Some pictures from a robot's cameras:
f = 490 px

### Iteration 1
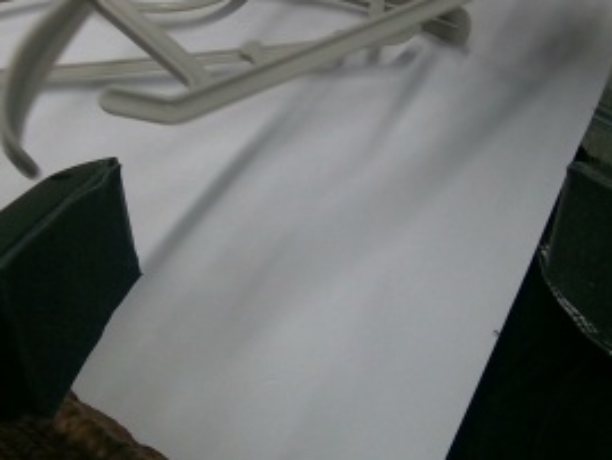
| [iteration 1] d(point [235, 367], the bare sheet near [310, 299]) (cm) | 5.1 |

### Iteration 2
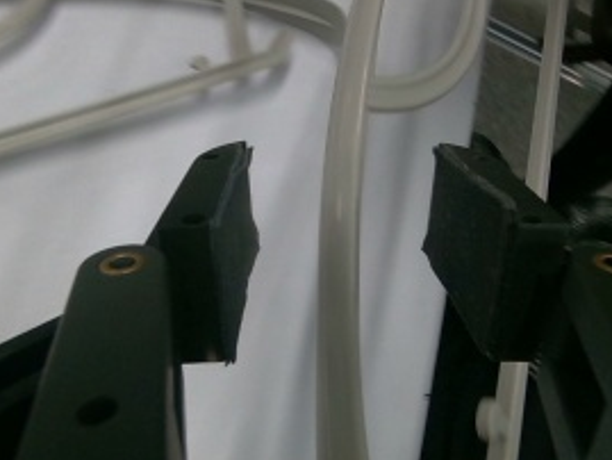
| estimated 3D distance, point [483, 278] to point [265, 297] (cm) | 17.3 |
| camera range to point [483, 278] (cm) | 9.2 |
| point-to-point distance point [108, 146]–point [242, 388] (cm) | 14.0 |
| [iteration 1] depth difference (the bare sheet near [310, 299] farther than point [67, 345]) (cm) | 17.7 |
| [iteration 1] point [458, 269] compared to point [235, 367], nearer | point [235, 367] |
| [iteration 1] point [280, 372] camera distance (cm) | 23.3 |
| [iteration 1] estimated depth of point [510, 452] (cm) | 29.4 |
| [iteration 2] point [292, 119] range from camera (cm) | 29.2 |
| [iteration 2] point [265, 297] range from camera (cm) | 25.4 |
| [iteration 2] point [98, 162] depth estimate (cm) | 25.0 |
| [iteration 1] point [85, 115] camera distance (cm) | 29.9 |
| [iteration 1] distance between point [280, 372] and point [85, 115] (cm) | 19.5 |
